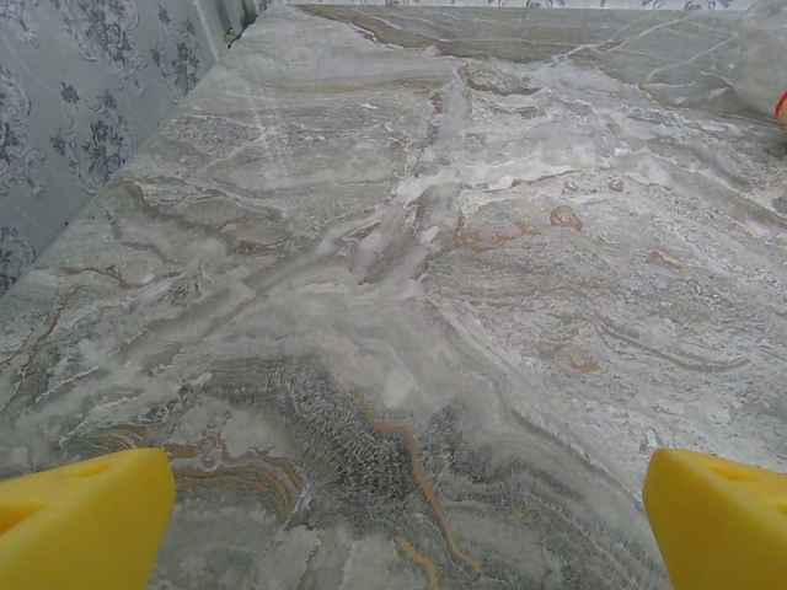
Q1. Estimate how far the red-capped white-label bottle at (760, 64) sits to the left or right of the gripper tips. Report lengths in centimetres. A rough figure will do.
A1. right 19 centimetres

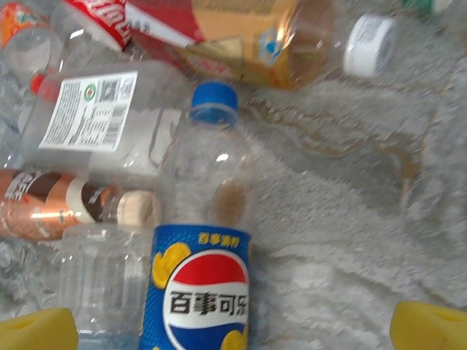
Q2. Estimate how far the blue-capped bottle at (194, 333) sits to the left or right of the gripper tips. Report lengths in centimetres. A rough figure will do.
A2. left 2 centimetres

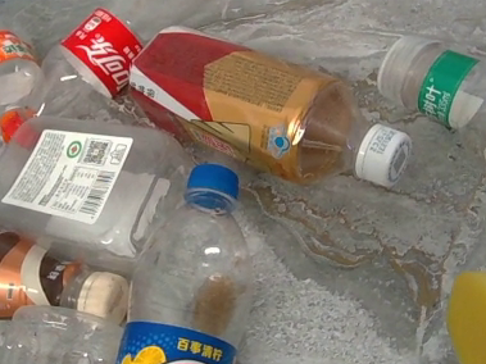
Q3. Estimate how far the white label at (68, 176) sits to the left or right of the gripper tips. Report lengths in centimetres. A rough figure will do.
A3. left 8 centimetres

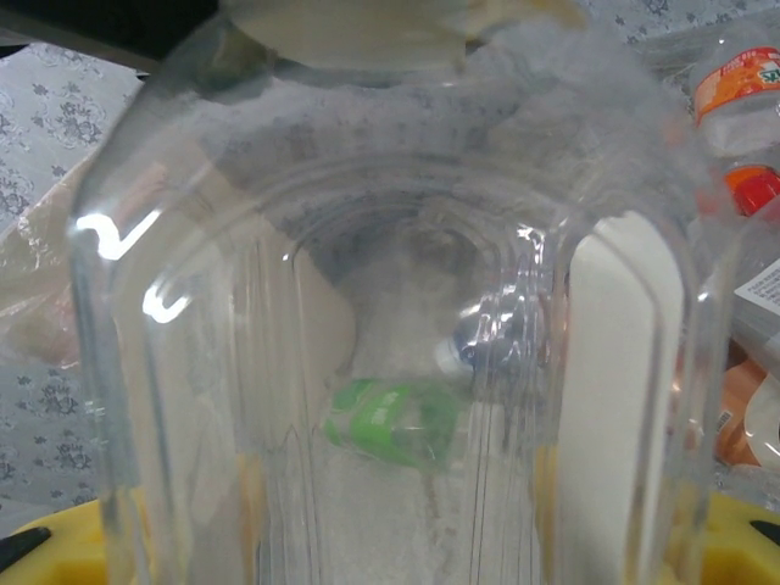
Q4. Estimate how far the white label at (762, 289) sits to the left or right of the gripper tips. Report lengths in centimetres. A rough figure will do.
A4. right 17 centimetres

